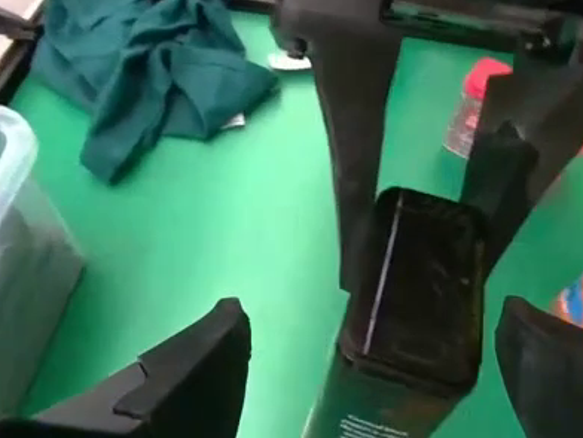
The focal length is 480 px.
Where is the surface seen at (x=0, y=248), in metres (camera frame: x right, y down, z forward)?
(-0.172, 0.018, 0.297)

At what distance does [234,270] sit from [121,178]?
5.68 inches

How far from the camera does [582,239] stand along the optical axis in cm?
42.2

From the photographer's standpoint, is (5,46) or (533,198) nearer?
(533,198)

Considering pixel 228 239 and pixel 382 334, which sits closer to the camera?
pixel 382 334

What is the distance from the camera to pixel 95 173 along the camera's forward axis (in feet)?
1.467

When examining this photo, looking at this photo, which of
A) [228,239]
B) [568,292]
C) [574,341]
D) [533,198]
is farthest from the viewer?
[228,239]

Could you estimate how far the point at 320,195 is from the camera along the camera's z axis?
1.474 ft

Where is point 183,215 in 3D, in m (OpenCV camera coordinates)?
(-0.095, -0.003, 0.440)

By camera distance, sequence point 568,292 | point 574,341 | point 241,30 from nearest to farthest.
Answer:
1. point 574,341
2. point 568,292
3. point 241,30

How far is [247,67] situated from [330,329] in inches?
10.54

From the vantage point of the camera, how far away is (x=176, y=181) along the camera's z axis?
0.459 meters

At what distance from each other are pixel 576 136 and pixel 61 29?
1.747 ft

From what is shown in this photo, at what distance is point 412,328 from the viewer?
4.03 inches

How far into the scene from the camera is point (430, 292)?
0.110 meters

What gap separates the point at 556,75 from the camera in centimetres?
11.8

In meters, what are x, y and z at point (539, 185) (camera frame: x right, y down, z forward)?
(0.067, -0.009, 0.125)

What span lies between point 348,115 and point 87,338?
1.108 ft

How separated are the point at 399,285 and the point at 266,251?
0.313 m

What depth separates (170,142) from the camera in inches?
18.95

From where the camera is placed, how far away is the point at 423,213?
130mm

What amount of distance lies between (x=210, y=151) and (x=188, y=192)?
5.1 centimetres

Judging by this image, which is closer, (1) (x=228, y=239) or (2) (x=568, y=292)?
(2) (x=568, y=292)
